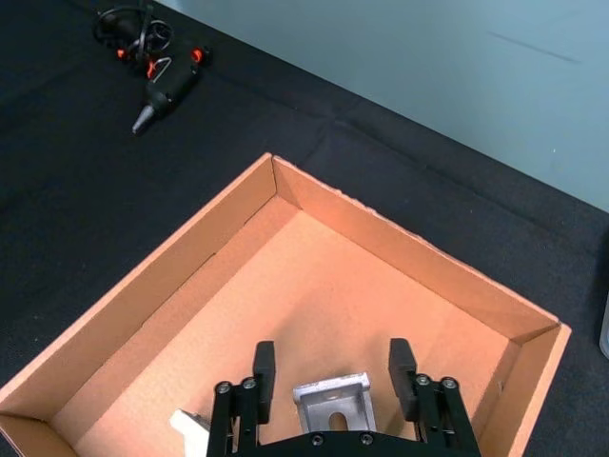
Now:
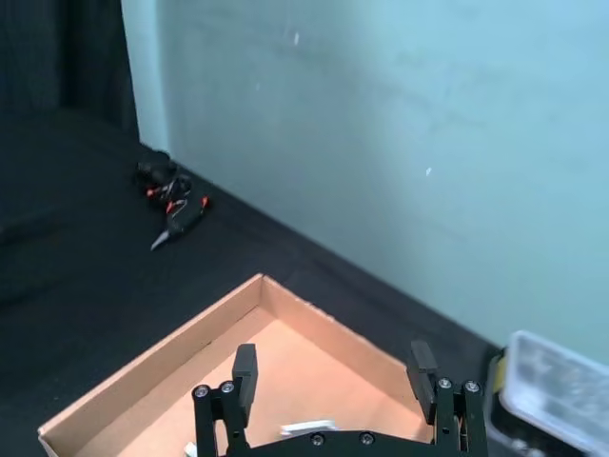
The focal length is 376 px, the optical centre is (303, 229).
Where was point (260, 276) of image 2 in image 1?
[268, 157]
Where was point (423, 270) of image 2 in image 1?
[504, 113]
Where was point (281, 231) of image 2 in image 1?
[304, 84]
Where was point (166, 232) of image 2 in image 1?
[150, 107]
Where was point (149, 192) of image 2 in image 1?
[120, 52]
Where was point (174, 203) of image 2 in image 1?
[155, 63]
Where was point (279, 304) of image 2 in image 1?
[301, 191]
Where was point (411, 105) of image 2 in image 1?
out of view
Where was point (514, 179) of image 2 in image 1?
out of view
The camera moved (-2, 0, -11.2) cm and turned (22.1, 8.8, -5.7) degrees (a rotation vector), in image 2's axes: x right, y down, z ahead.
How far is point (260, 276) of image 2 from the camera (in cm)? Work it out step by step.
Match in image 1: (268, 157)
Lens distortion: small
Corrected for the turn = (268, 157) rotated by (-22.1, -8.8, 5.7) degrees = (208, 298)
Disparity in x = 208 − 260 = -52 px
Pixels from centre = 208 − 303 = -95 px
Depth = (focal length × move right − pixels from centre × move ahead) / disparity = (376 × (-2) − (-95) × (-11.2)) / (-52) = (-752 − 1064) / (-52) = -1816 / (-52) = 34.9 cm
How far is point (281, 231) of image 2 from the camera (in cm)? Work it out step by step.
Match in image 1: (304, 84)
Lens distortion: small
Corrected for the turn = (304, 84) rotated by (-22.1, -8.8, 5.7) degrees = (254, 233)
Disparity in x = 254 − 281 = -27 px
Pixels from centre = 254 − 303 = -49 px
Depth = (focal length × move right − pixels from centre × move ahead) / disparity = (376 × (-2) − (-49) × (-11.2)) / (-27) = (-752 − 548.8) / (-27) = -1300.8 / (-27) = 48.2 cm
